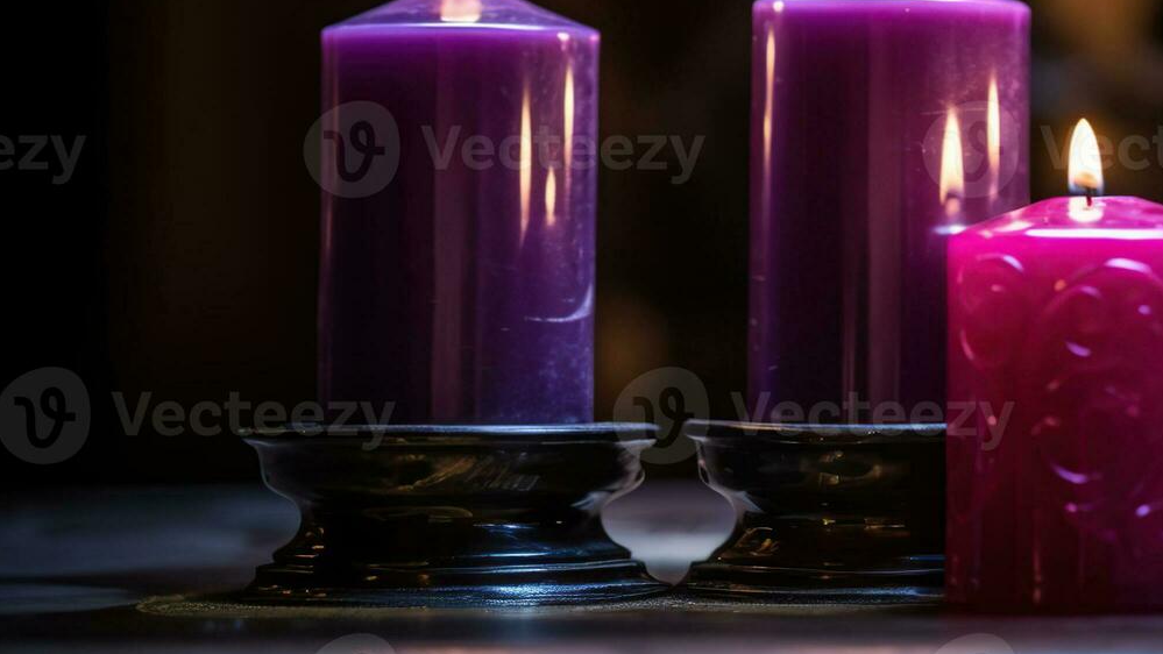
Question: What depth would a depth sensor at the camera report for the metal candle holder located at <453, 514>?
A. 14.6 inches
B. 30.1 inches
C. 61.9 inches
D. 127.5 inches
Answer: B.

Question: For the log: distance between the candle holder rim located at <451, 435> and the spot at <1019, 427>?
A. 5.5 inches
B. 11.8 inches
Answer: A.

Question: What depth does the camera see the lit purple candle located at <461, 193> at?
A. 30.3 inches
B. 6.6 inches
C. 14.1 inches
Answer: A.

Question: The lit purple candle located at <461, 193> is how far from the metal candle holder located at <453, 514>?
A. 1.7 inches
B. 0.9 inches
C. 6.0 inches
D. 3.2 inches
Answer: D.

Question: Quick one: depth of the candle holder rim located at <451, 435>?
A. 29.4 inches
B. 17.1 inches
Answer: A.

